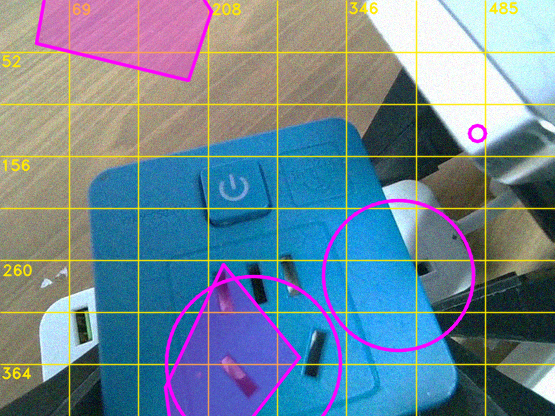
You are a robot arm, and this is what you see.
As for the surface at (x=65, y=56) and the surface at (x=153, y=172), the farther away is the surface at (x=65, y=56).
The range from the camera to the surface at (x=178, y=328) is 5.7 centimetres.
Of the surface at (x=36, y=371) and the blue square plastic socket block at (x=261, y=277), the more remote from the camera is the surface at (x=36, y=371).
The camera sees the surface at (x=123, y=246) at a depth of 6.2 centimetres.
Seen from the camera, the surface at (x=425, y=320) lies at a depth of 5.9 centimetres.
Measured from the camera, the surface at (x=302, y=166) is 6.8 centimetres away.
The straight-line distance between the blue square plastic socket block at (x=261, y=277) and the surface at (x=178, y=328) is 1.6 centimetres.
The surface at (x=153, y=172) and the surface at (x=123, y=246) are 1.6 centimetres apart.
